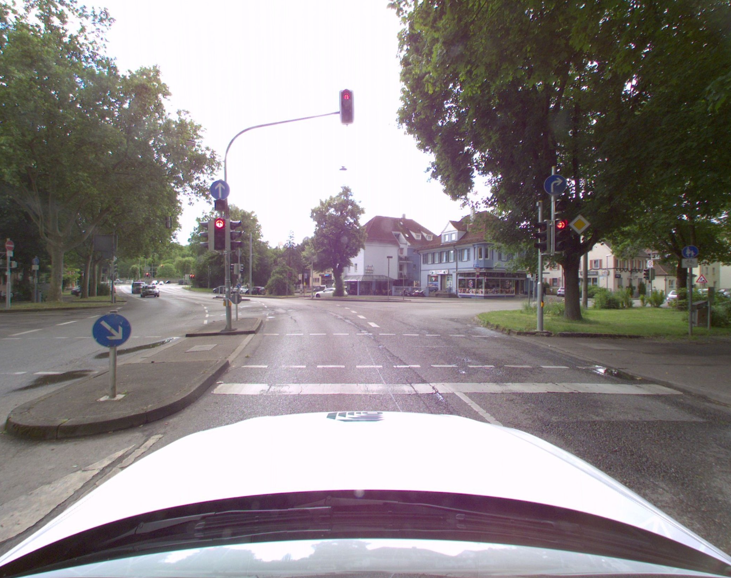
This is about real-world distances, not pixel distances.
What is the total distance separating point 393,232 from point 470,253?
19.1 meters

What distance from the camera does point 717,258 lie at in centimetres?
2369

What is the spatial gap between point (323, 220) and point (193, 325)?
85.1 ft

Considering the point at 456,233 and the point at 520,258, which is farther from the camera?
the point at 456,233

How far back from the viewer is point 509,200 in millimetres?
16564

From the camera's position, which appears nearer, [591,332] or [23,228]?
[591,332]

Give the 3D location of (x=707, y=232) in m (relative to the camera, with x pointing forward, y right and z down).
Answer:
(24.50, 23.20, -3.81)

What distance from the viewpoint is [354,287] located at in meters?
63.5

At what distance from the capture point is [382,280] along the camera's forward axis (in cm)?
5726

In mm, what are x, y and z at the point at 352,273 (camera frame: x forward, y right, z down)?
(60554, -2582, -2723)

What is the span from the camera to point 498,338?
1015cm

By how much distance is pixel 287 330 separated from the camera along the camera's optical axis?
11051 millimetres

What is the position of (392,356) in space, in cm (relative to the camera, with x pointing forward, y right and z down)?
(726, 53, 138)

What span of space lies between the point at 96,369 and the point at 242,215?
228 feet

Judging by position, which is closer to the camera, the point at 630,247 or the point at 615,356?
the point at 615,356

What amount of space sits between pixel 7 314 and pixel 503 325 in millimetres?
24767

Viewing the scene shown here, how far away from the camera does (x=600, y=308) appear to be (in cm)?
2554

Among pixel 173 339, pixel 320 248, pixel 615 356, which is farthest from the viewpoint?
pixel 320 248

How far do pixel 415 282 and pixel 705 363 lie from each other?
46674mm

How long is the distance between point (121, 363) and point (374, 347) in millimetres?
5292

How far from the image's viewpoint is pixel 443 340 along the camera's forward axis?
948 centimetres

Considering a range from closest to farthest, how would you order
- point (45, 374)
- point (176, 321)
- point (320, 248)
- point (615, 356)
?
point (45, 374) → point (615, 356) → point (176, 321) → point (320, 248)

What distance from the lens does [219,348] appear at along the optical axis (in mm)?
7896
